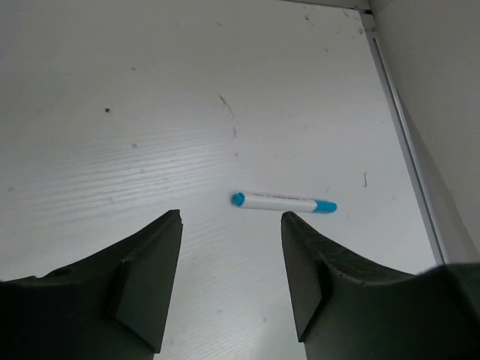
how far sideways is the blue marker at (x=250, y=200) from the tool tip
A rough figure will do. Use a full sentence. The sideways correction needed to align the end effector with the blue marker at (x=250, y=200) is 14 mm right.
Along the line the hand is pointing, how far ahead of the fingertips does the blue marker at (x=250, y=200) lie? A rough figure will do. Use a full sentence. Counting only the direction the gripper points, the blue marker at (x=250, y=200) is ahead of the jaw tips by 77 mm.
